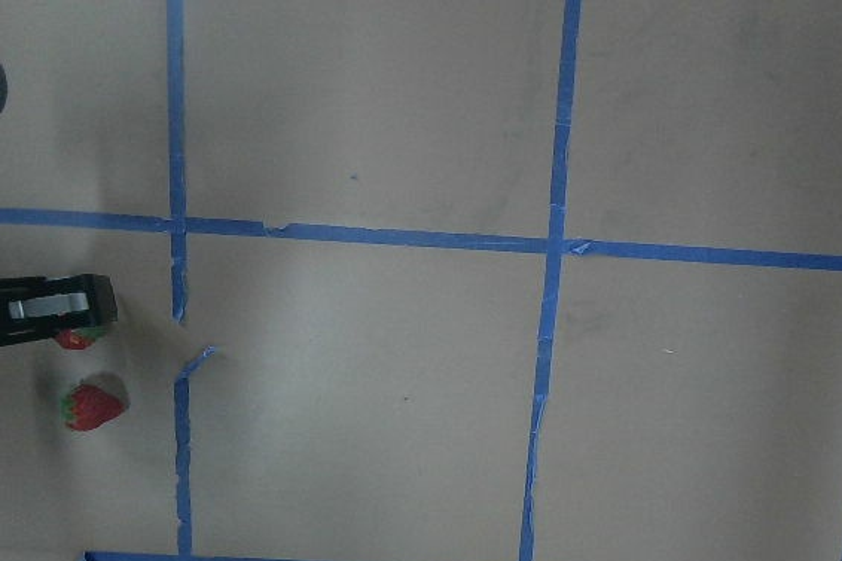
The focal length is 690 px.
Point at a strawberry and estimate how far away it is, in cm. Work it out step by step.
Position in the image: (91, 408)
Edge pixels: (79, 385), (100, 424)
Size in the image = sqrt((100 - 79)**2 + (424 - 385)**2) = 44 px
True size ~ 2.8 cm
Depth = focal length * true size / size in the image = 690 * 2.8 / 44 = 43.9 cm
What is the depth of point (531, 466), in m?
0.482
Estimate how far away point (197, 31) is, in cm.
41.6
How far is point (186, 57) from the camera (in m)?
0.419
